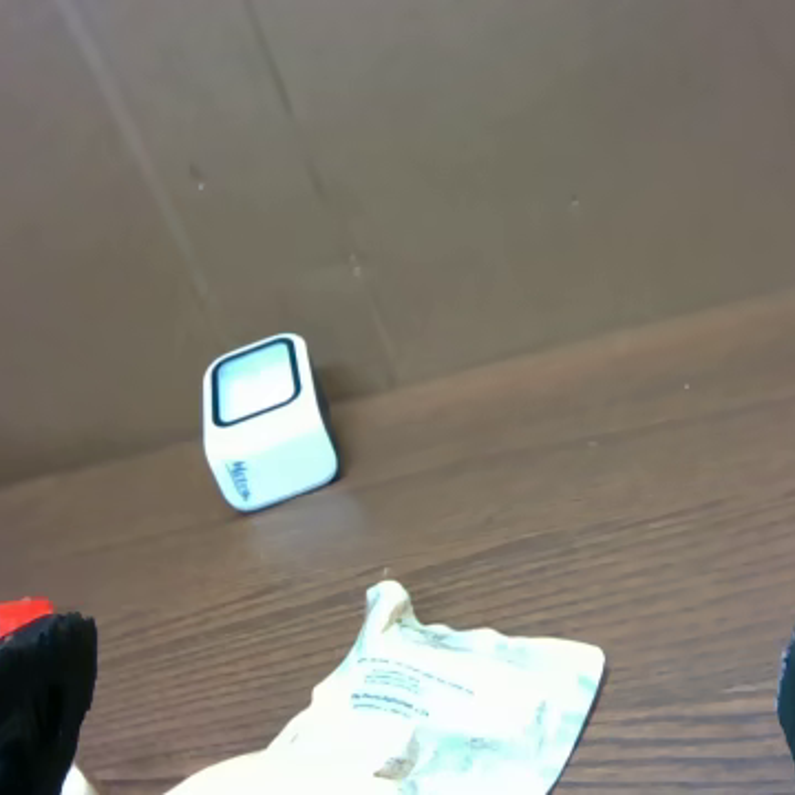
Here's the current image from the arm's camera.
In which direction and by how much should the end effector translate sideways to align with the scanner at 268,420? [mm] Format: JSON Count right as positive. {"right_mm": -122}
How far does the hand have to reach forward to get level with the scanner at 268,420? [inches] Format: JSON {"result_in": 15.6}
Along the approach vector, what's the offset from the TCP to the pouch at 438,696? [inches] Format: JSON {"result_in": 5.6}
